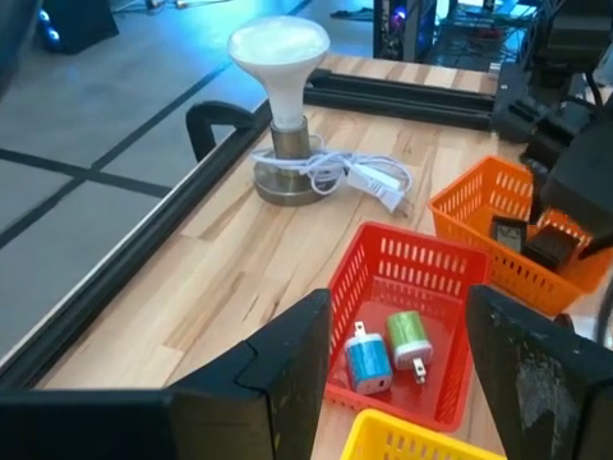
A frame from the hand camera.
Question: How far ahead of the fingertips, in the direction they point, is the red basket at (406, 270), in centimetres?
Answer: 24.1 cm.

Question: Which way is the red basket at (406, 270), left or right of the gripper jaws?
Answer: Right.

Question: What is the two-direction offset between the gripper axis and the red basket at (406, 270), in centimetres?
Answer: Right by 2.6 cm, then down by 10.1 cm.

